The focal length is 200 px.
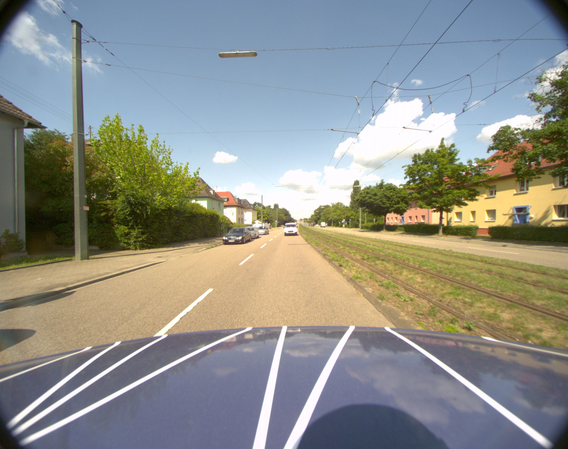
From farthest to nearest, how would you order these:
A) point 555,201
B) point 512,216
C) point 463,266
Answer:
point 512,216
point 555,201
point 463,266

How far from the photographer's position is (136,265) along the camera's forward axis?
8.91m

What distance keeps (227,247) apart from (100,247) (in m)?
7.84

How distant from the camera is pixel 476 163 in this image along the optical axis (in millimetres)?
21629

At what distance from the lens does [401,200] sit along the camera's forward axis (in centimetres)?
4032

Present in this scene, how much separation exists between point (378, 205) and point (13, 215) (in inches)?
1621

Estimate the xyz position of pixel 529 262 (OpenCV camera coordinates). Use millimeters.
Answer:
(11161, 1620, 9124)

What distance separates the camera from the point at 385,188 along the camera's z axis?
37.9 meters

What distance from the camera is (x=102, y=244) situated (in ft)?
41.4

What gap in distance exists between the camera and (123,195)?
40.0 feet

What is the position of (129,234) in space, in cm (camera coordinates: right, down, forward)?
(-1004, 52, 1284)

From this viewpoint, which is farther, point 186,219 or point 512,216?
point 512,216

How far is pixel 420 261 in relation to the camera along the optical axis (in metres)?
8.34

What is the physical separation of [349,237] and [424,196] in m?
11.6

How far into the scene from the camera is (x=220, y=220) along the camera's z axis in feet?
99.6

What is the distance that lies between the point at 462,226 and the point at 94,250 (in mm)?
39974

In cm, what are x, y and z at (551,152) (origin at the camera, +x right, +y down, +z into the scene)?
(1623, -449, 1215)

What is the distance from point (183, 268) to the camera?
8.38 metres

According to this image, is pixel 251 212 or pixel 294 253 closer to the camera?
pixel 294 253

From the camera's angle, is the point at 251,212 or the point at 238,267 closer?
the point at 238,267

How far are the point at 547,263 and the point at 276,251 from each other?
12.7 meters

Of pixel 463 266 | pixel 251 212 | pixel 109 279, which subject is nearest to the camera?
pixel 109 279

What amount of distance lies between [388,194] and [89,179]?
126ft
